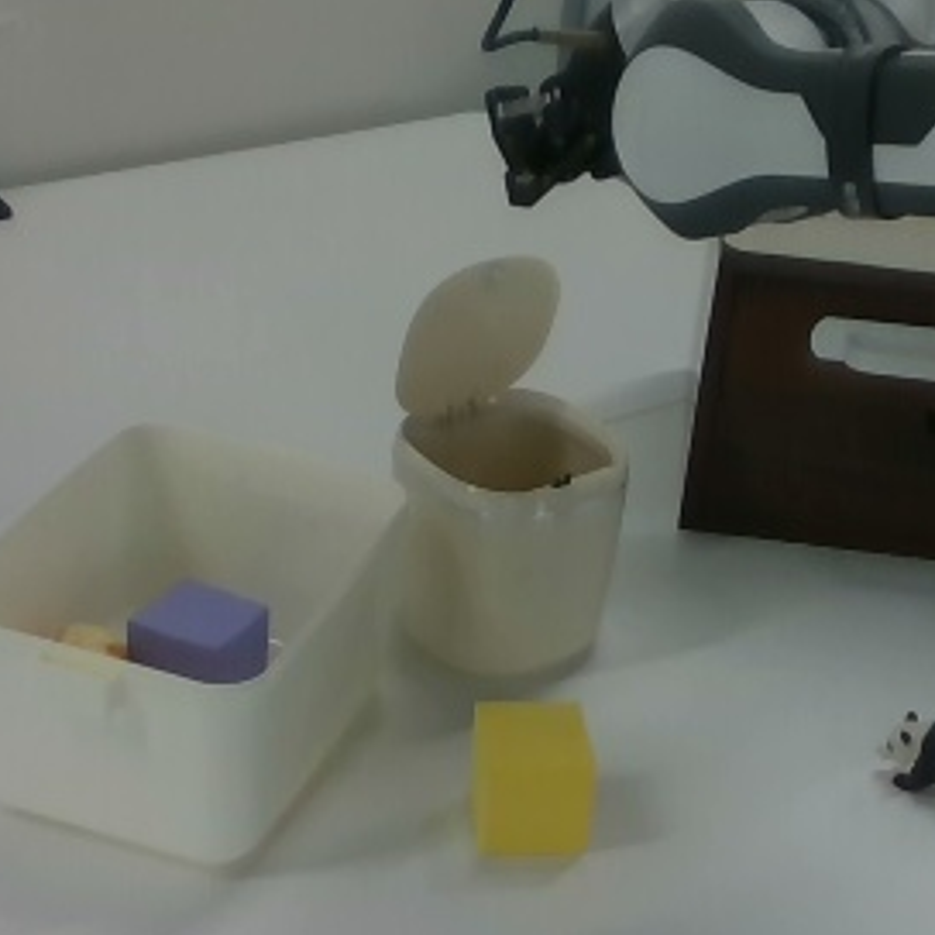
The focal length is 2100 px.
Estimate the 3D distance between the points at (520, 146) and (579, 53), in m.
0.067
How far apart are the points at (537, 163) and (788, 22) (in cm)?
29.3
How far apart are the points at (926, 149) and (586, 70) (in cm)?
31.4
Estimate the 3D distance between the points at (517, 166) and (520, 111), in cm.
5.1
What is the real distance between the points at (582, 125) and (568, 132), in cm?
1.1
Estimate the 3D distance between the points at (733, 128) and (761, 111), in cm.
1.5
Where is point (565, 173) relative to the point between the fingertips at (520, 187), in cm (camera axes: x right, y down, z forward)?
2.5, 0.0, -3.9
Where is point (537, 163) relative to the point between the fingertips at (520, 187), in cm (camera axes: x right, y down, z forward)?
1.0, -0.4, -4.7
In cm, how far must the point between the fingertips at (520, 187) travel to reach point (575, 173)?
4.9
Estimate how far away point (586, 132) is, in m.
1.115
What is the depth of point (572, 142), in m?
1.127
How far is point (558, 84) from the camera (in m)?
1.102
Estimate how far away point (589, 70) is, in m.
1.073
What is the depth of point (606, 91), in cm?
106.8
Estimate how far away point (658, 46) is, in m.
0.891
